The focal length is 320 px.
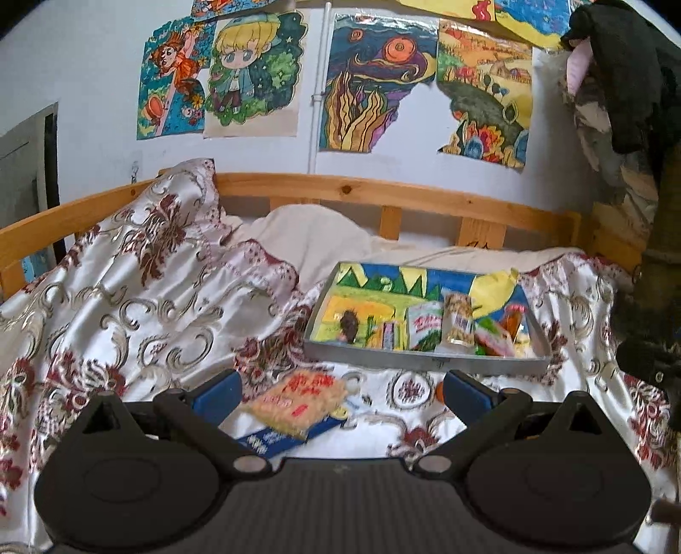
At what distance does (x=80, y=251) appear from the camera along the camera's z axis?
0.354m

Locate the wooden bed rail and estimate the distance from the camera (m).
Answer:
[383, 196], 0.681 m

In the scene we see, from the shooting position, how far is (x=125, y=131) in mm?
697

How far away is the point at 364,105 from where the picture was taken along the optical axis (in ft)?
2.135

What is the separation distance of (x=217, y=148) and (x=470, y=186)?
65.4 cm

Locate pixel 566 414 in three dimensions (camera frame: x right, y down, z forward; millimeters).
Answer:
(65, 34, 70)

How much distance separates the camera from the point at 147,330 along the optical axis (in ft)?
1.268

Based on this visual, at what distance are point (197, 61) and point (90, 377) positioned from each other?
2.669ft

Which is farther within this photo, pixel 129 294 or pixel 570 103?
pixel 570 103

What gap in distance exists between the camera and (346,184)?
67.9 centimetres

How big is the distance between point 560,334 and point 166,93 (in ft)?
3.543

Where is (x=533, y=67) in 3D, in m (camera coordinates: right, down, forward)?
(0.494, -0.594, 0.542)

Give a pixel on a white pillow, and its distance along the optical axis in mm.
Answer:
(307, 239), 631 mm

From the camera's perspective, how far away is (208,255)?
52.8 cm

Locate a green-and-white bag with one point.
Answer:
[424, 330]

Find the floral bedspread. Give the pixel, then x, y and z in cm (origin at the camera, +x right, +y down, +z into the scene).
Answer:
(141, 307), at (-29.6, 1.5, 39.6)

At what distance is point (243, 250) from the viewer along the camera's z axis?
0.538 meters

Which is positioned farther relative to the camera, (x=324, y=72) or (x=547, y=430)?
(x=324, y=72)

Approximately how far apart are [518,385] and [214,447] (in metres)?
0.397

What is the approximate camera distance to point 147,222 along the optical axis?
1.342 ft

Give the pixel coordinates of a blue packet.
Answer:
(277, 439)

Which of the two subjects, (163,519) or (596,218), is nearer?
(163,519)
